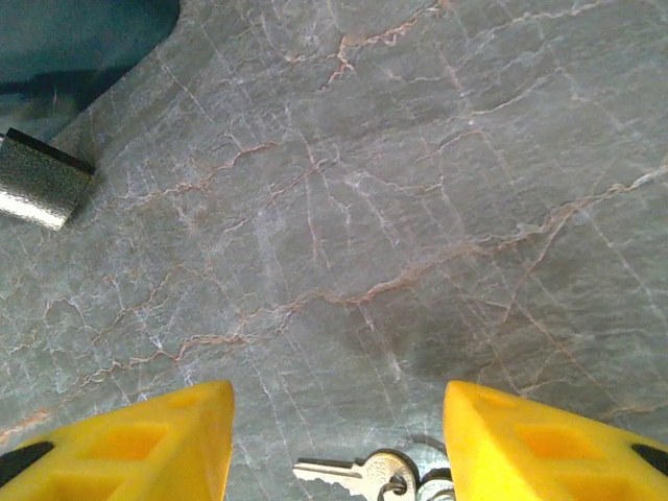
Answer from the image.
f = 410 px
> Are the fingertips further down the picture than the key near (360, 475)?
no
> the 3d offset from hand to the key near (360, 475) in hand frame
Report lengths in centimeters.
0.6 to the right / 4.2 down / 1.1 forward
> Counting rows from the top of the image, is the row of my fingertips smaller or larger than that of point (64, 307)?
larger
